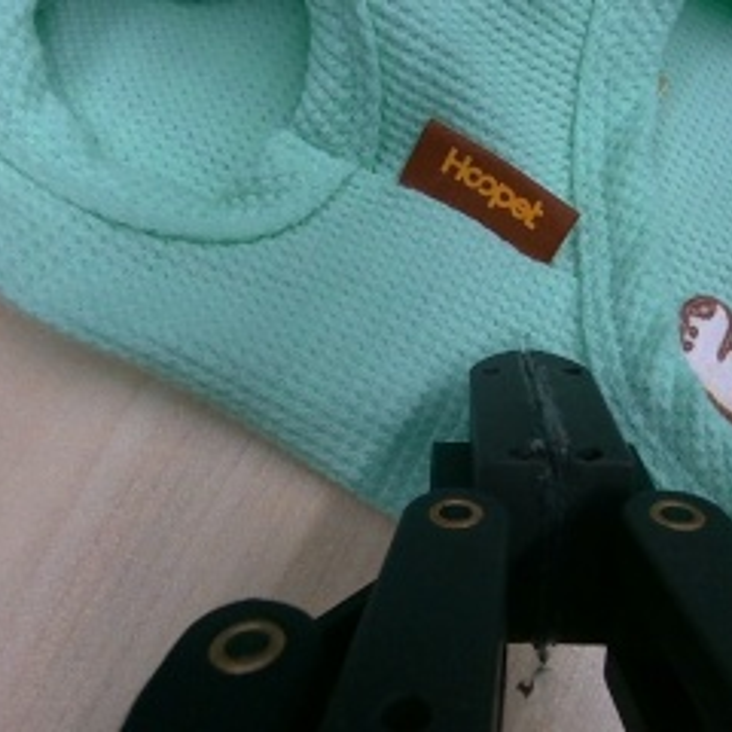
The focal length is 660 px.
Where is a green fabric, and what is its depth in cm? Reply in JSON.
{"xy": [141, 154], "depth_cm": 9.8}
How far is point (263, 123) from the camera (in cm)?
10.2
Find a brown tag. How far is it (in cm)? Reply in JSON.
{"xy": [455, 172], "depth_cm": 10.3}
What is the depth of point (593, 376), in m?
0.094
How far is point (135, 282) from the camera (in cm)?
9.2
